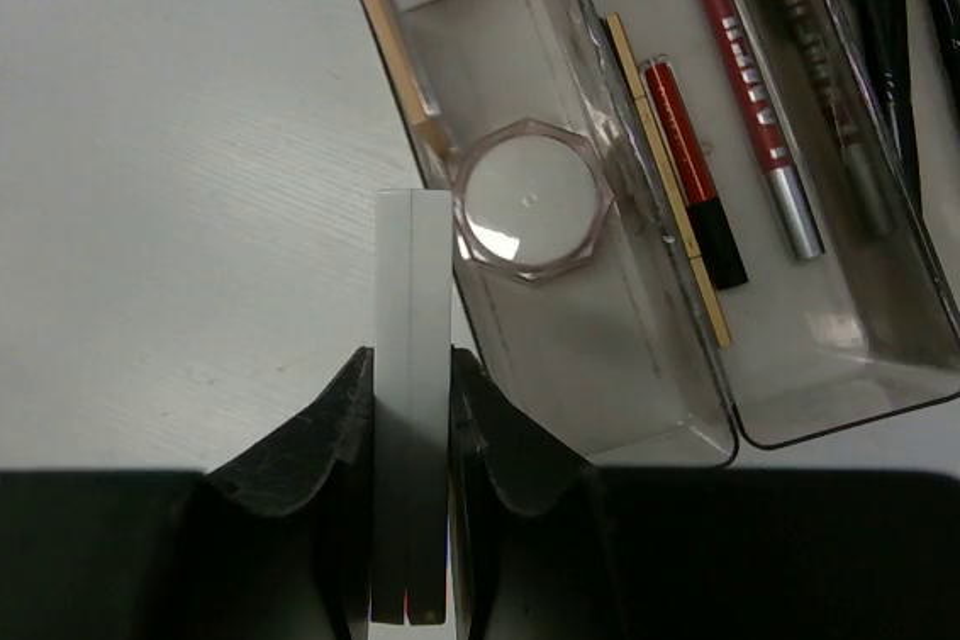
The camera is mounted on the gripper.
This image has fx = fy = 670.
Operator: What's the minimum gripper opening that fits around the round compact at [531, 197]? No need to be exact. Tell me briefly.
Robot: Approximately 6 centimeters.
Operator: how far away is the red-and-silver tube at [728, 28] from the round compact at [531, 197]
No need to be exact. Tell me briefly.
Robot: About 11 centimeters.
